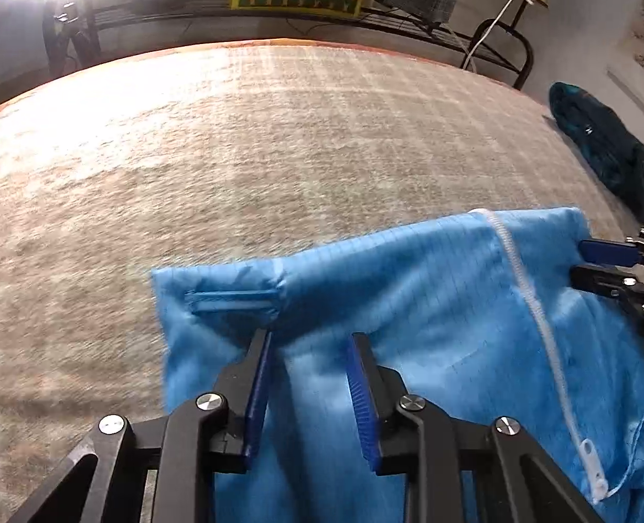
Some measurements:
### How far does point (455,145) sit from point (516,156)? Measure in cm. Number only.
8.9

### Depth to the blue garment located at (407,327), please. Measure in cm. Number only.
14.3

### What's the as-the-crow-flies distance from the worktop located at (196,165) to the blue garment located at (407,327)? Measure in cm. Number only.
16.2

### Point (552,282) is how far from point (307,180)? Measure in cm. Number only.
16.7

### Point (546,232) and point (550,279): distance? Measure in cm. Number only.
3.4

